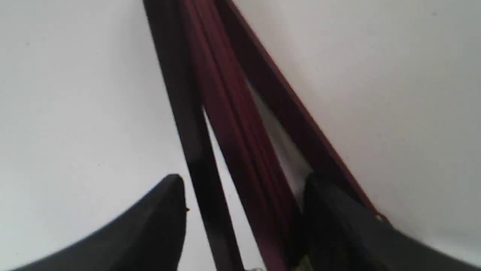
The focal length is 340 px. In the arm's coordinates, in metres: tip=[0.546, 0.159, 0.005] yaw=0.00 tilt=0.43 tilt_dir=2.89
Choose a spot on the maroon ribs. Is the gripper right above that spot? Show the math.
Maroon ribs: pixel (233, 124)
Where the gripper would land: (249, 194)
Error right in the picture ≈ 0.001 m
Error up in the picture ≈ 0.031 m
Picture right, in the arm's axes = (cos(yaw), sin(yaw)) = (cos(0.00), sin(0.00)) = (1.000, 0.000)
Picture up, in the arm's axes = (-sin(yaw), cos(yaw)) = (0.000, 1.000)
Move = error right × picture right + error up × picture up = 0.001 × (1.000, 0.000) + 0.031 × (0.000, 1.000) = (0.001, 0.031) m
Target = tip + move = (0.546, 0.159) + (0.001, 0.031) = (0.547, 0.190) m
Length of the move = √(0.001² + 0.031²) = 0.031 m
Lined up (within 0.02 m)? 0.031 ≥ 0.02, so no
